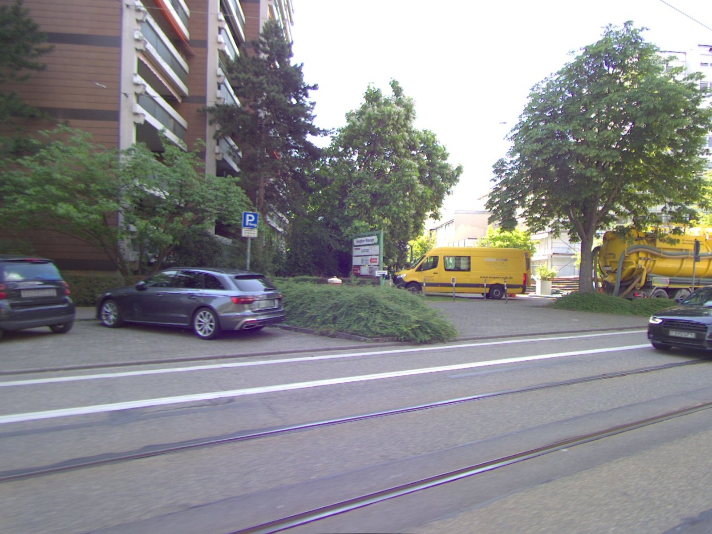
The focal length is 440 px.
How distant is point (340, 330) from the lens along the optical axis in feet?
32.4

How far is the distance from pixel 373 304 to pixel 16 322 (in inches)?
273

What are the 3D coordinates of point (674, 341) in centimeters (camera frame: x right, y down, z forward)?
(706, 158, 948)

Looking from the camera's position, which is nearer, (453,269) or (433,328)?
(433,328)

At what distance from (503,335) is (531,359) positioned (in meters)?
3.17

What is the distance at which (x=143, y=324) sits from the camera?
10431 mm

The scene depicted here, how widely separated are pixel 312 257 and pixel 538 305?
1243 centimetres

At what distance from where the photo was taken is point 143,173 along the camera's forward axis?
13179 millimetres

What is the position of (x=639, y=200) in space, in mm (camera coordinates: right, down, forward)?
(12910, -2922, 19558)

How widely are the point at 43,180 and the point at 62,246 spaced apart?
18.6 feet

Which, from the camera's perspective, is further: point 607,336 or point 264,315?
point 607,336

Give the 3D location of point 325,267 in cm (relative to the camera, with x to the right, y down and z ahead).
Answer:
(-174, 1, 2589)

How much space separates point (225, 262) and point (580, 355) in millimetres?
15970

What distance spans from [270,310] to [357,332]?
1.91 m

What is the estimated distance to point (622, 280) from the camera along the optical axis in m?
19.2

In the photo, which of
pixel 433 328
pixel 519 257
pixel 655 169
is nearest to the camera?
pixel 433 328

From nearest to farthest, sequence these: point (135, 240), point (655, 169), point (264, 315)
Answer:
point (264, 315) → point (135, 240) → point (655, 169)

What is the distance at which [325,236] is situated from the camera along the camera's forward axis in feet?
75.9

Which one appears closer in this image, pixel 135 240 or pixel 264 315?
pixel 264 315

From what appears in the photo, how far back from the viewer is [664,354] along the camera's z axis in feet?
26.8

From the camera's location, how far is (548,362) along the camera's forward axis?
286 inches

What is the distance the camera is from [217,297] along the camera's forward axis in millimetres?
8906

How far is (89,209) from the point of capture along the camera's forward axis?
13.3 m
